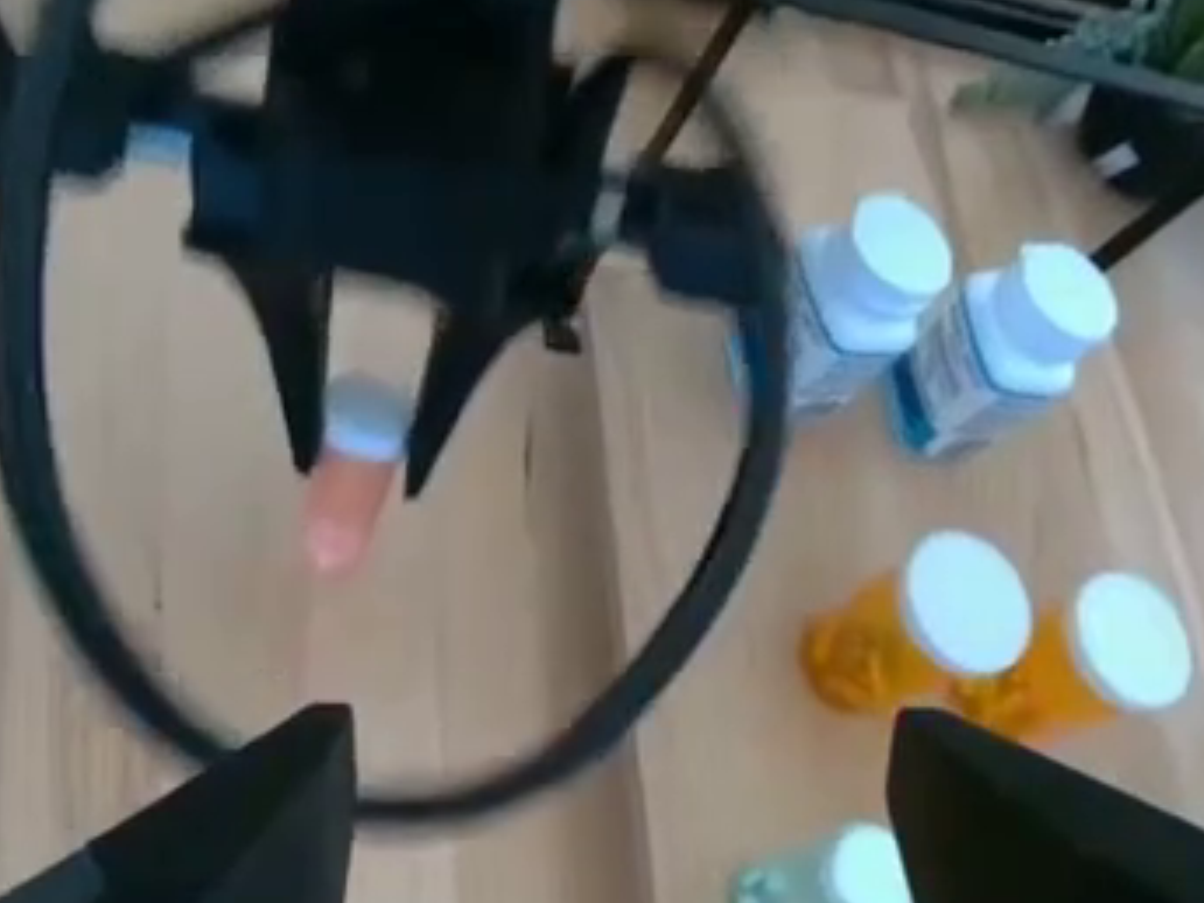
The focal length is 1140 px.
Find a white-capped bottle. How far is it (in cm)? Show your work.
Pixel: (1009, 334)
Edges: (907, 445), (1090, 262)
Apparent size = sqrt((1090 - 907)^2 + (445 - 262)^2) = 259 px
Physical size ≈ 8.9 cm
Depth = focal length * physical size / apparent size = 1140 * 8.9 / 259 = 39.2 cm
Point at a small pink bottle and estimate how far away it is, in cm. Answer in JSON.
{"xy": [369, 414], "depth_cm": 30.7}
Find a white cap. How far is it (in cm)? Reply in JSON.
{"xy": [971, 614], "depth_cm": 34.2}
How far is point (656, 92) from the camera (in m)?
0.54
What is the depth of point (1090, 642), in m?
0.35
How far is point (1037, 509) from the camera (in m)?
0.46
